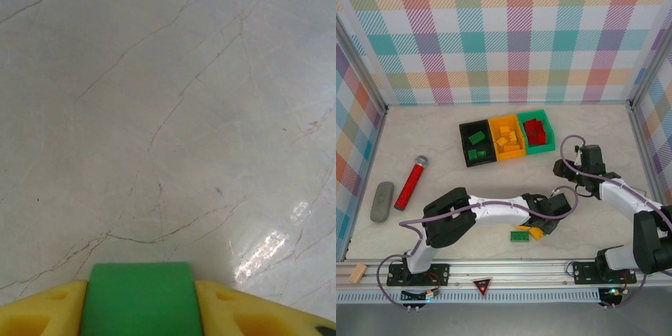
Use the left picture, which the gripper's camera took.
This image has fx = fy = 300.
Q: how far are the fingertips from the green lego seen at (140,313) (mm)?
11 mm.
